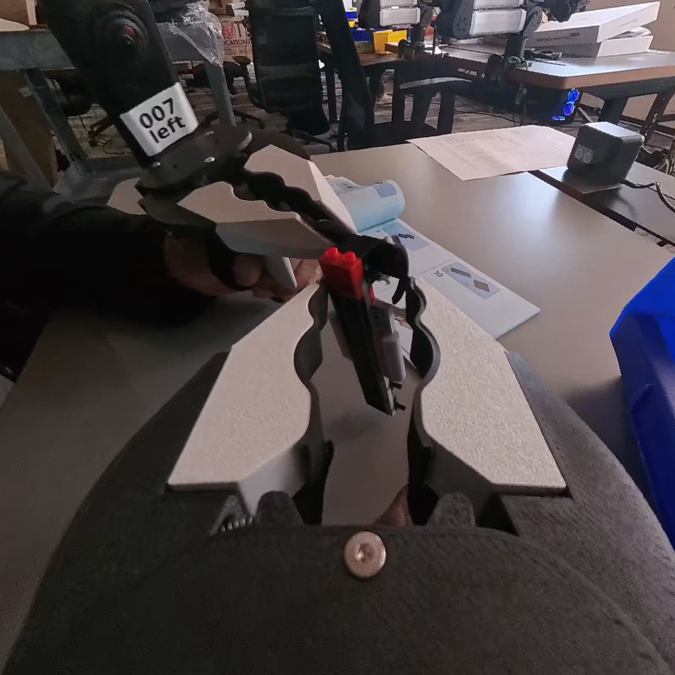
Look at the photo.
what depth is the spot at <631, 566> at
~5.2 cm
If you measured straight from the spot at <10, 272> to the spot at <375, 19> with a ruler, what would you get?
~170.4 cm
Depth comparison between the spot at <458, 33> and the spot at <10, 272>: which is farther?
the spot at <458, 33>
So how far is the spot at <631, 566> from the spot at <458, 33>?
~129.9 cm
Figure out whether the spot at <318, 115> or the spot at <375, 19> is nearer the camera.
the spot at <375, 19>
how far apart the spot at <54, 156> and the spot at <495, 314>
~283.9 cm
